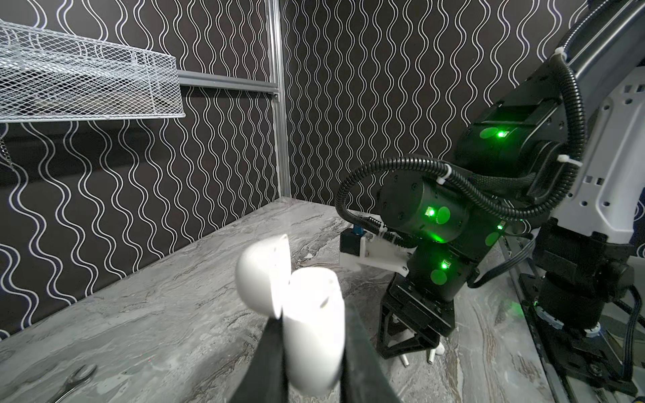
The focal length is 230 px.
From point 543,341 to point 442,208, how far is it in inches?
12.58

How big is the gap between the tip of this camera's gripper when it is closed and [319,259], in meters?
0.442

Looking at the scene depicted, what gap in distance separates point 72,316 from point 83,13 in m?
0.511

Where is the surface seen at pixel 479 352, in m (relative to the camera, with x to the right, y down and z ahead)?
(0.227, 0.214, 0.314)

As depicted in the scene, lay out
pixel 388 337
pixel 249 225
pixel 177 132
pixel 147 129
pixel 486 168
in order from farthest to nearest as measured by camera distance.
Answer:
pixel 249 225, pixel 177 132, pixel 147 129, pixel 486 168, pixel 388 337

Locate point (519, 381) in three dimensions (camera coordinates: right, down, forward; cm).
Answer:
(25.1, 22.4, 28.0)

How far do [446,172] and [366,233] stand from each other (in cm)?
13.7

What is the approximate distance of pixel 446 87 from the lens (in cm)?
58.9

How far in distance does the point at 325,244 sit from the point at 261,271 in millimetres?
520

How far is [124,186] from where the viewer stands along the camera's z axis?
19.69 inches

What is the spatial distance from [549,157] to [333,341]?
0.232 metres

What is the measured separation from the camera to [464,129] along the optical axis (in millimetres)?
591

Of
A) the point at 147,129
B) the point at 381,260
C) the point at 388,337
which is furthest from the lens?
the point at 147,129

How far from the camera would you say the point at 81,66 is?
324 millimetres

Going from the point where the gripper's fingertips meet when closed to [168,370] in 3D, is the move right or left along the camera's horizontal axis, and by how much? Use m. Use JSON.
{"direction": "left", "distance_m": 0.198}

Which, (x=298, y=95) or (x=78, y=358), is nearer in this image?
(x=78, y=358)

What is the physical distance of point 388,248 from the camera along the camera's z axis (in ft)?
0.924

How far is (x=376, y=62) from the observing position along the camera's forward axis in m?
0.664

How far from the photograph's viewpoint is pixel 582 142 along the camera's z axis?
7.05 inches

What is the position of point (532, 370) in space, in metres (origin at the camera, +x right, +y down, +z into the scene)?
(0.277, 0.219, 0.290)

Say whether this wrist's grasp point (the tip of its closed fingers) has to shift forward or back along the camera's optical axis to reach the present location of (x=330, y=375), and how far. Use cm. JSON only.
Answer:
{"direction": "back", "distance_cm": 2.9}

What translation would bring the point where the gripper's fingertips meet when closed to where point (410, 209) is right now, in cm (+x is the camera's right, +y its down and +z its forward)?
(8.1, -3.4, 9.8)

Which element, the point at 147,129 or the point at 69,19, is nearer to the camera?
the point at 69,19

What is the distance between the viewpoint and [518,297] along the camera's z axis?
40.1cm

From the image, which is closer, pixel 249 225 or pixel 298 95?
pixel 249 225

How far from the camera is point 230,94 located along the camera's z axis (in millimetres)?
708

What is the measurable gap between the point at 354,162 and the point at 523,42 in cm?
48.3
